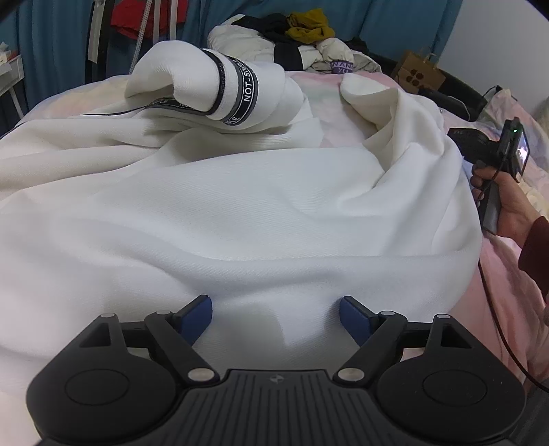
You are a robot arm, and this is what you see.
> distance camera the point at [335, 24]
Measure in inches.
44.2 inches.
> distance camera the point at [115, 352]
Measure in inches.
2.4 inches.
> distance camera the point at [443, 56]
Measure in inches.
52.0 inches.
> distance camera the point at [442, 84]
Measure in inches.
48.4 inches.
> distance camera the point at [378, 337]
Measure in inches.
3.1 inches.
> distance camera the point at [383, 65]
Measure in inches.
52.5 inches.
